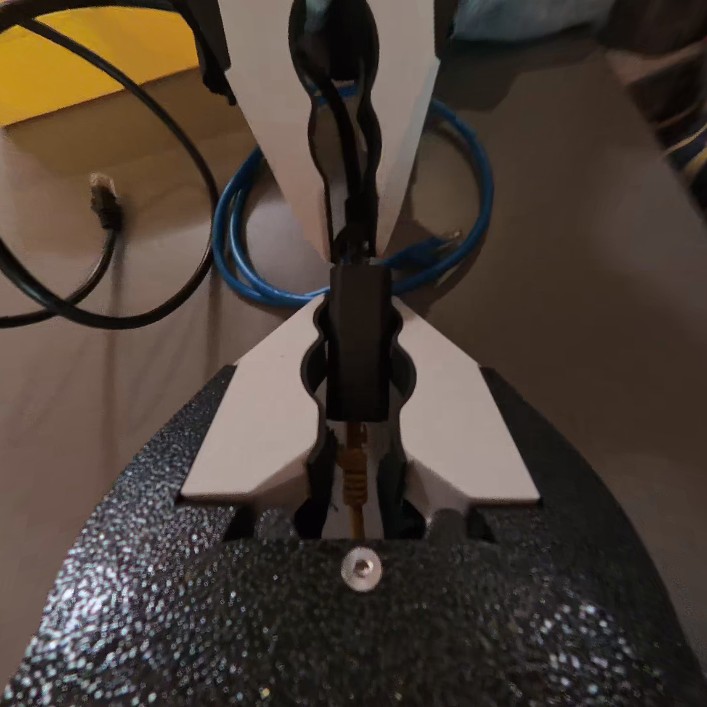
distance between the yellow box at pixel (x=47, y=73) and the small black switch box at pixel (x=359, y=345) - 33cm
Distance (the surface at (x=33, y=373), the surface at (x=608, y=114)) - 37cm
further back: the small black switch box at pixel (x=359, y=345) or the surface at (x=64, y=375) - the surface at (x=64, y=375)
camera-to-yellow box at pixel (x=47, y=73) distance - 24cm
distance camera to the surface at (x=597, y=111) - 18cm
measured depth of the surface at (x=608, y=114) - 18cm
